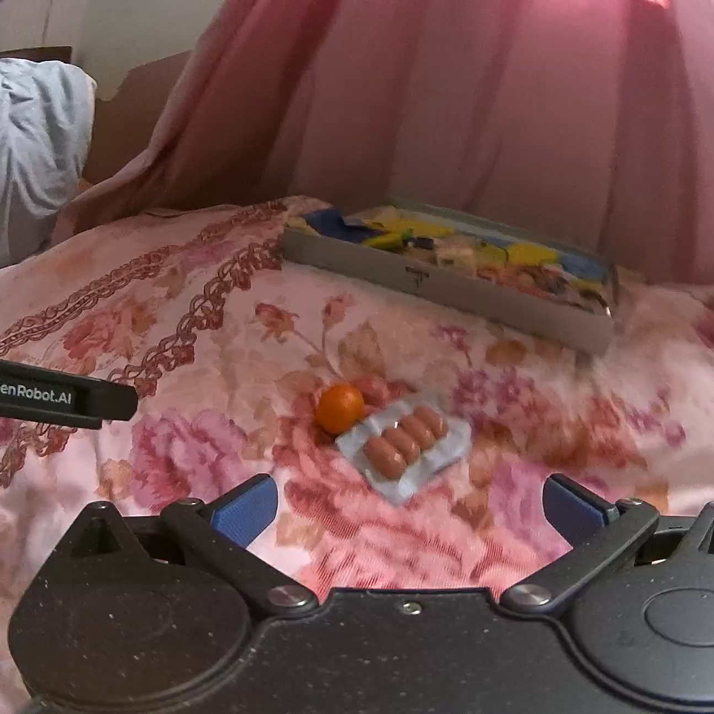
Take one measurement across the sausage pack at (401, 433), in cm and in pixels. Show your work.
Actual size ≈ 6.2 cm
Edges: (382, 409), (434, 475)
Apparent size = sqrt((434 - 382)^2 + (475 - 409)^2) = 84 px
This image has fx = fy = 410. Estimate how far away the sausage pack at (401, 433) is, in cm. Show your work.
Distance from the camera = focal length * actual size / apparent size = 410 * 6.2 / 84 = 30.3 cm
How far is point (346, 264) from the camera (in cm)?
40.0
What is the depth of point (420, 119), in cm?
60.7
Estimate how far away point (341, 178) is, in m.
0.64
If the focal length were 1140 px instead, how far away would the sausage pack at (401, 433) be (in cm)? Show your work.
Distance from the camera = focal length * actual size / apparent size = 1140 * 6.2 / 84 = 84.1 cm
